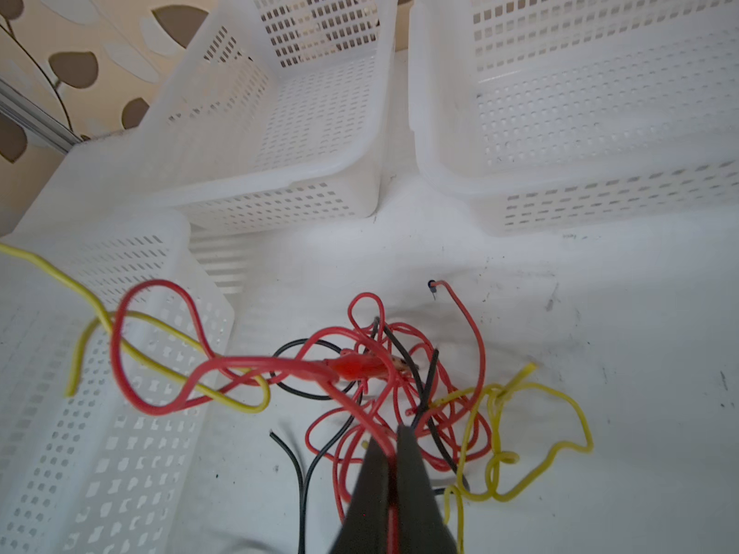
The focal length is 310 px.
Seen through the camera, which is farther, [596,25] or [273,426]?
[596,25]

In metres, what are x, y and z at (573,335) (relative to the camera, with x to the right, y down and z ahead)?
(0.142, 0.038, 0.206)

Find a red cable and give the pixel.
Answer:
(282, 365)

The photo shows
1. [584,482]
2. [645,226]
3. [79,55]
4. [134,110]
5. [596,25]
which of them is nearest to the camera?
[584,482]

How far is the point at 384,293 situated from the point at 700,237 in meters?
0.234

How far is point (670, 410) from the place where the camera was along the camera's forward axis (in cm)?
17.2

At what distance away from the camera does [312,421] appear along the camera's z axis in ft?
0.810

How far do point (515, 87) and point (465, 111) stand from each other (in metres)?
0.067

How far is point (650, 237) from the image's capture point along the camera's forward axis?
0.213m

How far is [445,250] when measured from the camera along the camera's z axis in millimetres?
268

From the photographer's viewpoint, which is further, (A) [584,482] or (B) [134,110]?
(B) [134,110]

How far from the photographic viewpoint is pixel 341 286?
0.953ft

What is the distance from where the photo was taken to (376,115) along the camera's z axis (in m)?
0.212

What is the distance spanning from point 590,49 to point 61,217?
30.40 inches

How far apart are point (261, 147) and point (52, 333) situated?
0.966 feet

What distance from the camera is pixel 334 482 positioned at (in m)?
0.212

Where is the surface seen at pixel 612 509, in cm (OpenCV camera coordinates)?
(13.4, 12.0, 16.5)

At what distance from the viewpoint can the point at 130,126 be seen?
656 millimetres
